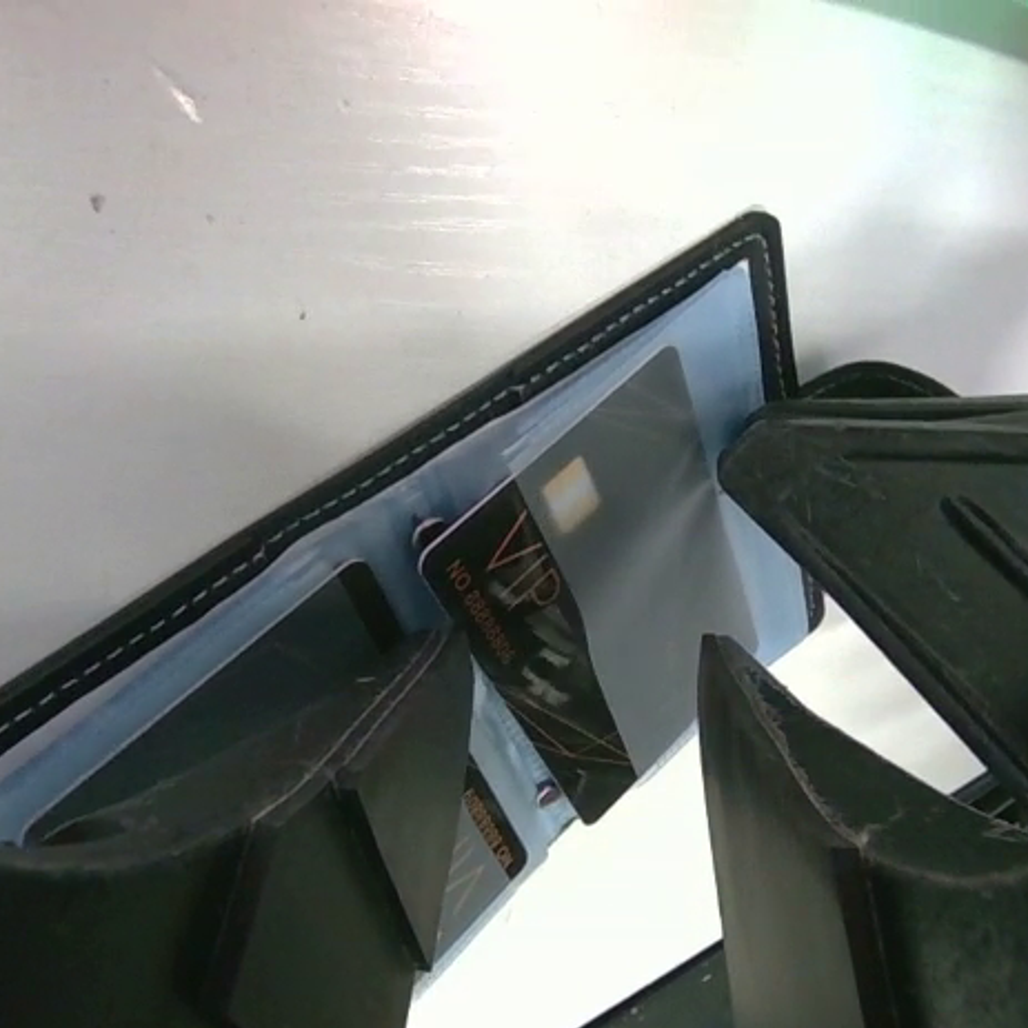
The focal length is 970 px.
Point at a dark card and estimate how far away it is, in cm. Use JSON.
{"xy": [487, 565], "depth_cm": 14.7}
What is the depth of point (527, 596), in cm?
15.5
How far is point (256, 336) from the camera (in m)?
0.115
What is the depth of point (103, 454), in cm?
10.9
